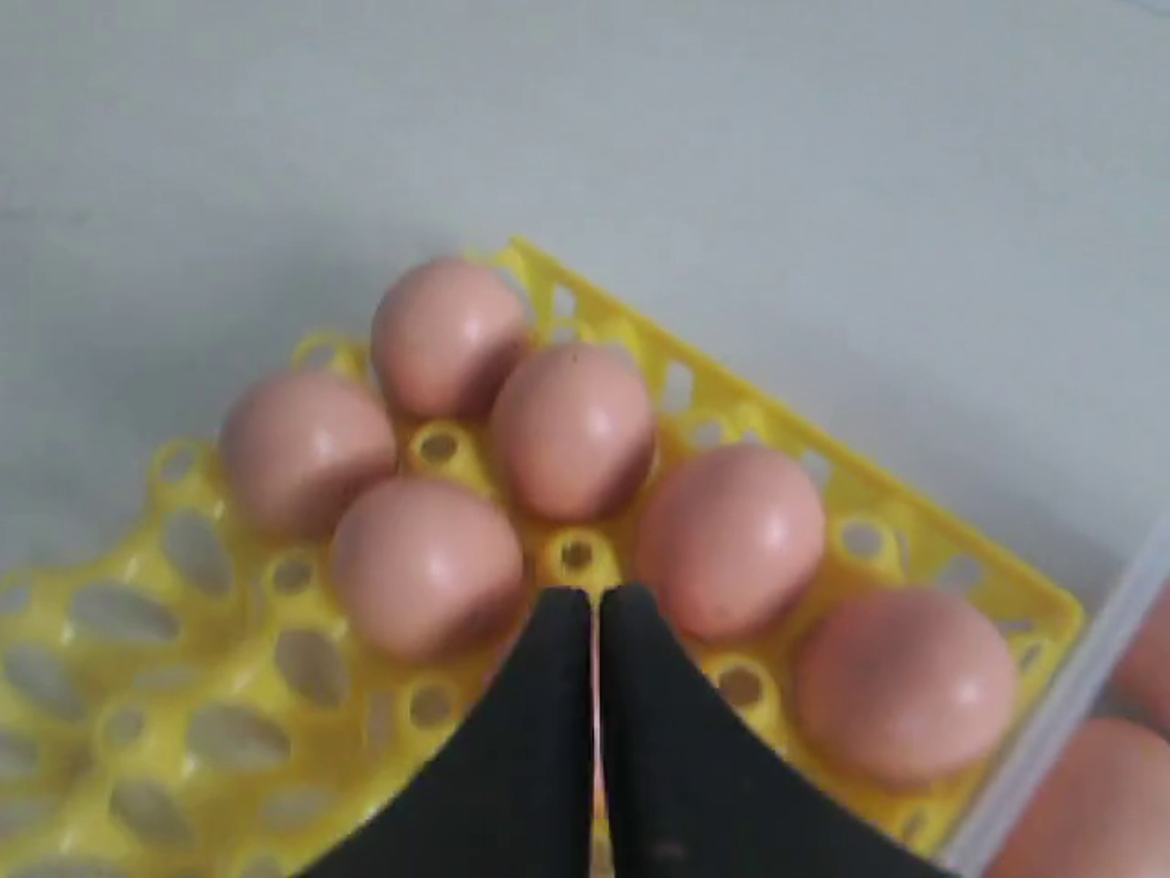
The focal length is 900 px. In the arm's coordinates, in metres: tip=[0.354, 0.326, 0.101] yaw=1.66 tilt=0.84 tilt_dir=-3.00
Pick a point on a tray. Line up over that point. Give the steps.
Tray: pixel (112, 730)
Where the gripper would land: (608, 764)
Offset right in the image ≈ -0.106 m
Offset up in the image ≈ 0.002 m
Image right, in the arm's axes = (cos(yaw), sin(yaw)) = (cos(1.66), sin(1.66)) = (-0.089, 0.996)
Image up, in the arm's axes = (-sin(yaw), cos(yaw)) = (-0.996, -0.089)
Move = offset right * image right + offset up * image up = -0.106 * (-0.089, 0.996) + 0.002 * (-0.996, -0.089) = (0.007, -0.106) m
New position = tip + move = (0.354, 0.326) + (0.007, -0.106) = (0.361, 0.220) m
Distance to move = sqrt(0.007^2 + (-0.106)^2) = 0.106 m
Lined up to begin with (within 0.02 m)? 0.106 >= 0.02, so no
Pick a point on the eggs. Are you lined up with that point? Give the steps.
Eggs: pixel (428, 566)
Where the gripper would land: (608, 764)
Offset right in the image ≈ -0.036 m
Offset up in the image ≈ 0.029 m
Image right, in the arm's axes = (cos(yaw), sin(yaw)) = (cos(1.66), sin(1.66)) = (-0.089, 0.996)
Image up, in the arm's axes = (-sin(yaw), cos(yaw)) = (-0.996, -0.089)
Move = offset right * image right + offset up * image up = -0.036 * (-0.089, 0.996) + 0.029 * (-0.996, -0.089) = (-0.026, -0.038) m
New position = tip + move = (0.354, 0.326) + (-0.026, -0.038) = (0.328, 0.288) m
Distance to move = sqrt((-0.026)^2 + (-0.038)^2) = 0.046 m
Lined up (within 0.02 m)? 0.046 >= 0.02, so no
